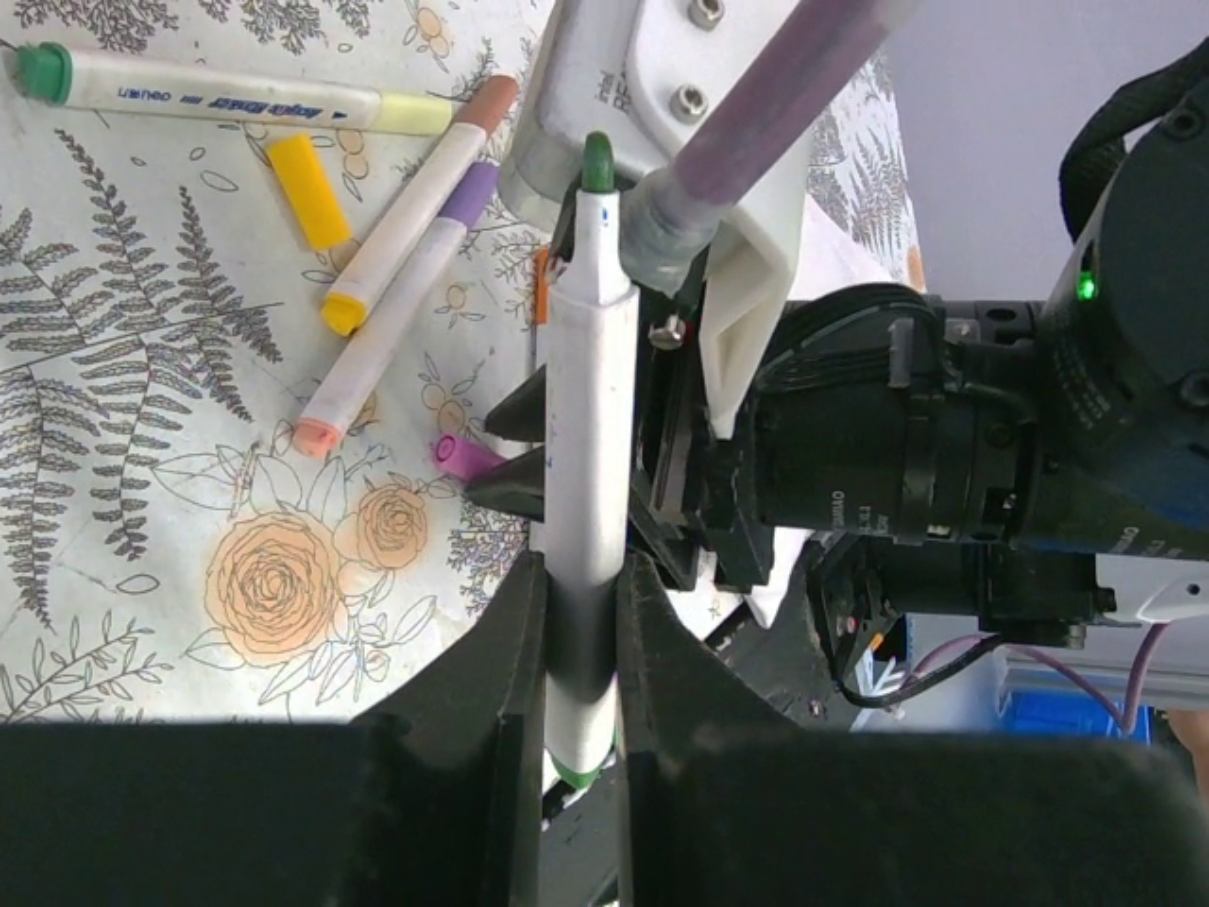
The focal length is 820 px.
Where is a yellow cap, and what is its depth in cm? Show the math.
Pixel: (295, 161)
Opposite edges: (285, 140), (333, 244)
Size in the image = √((333 − 285)² + (244 − 140)²) = 115 px
Actual size ≈ 3.0 cm
Depth = focal length × actual size / size in the image = 820 × 3.0 / 115 = 21.4 cm
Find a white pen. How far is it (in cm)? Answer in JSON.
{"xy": [590, 325], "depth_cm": 10.6}
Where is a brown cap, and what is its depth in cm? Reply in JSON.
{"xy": [484, 112], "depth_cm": 28.0}
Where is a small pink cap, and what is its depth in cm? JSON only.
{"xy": [461, 458], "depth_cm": 27.1}
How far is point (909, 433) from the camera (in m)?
0.175
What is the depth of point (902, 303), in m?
0.186
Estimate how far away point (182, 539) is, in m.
0.200
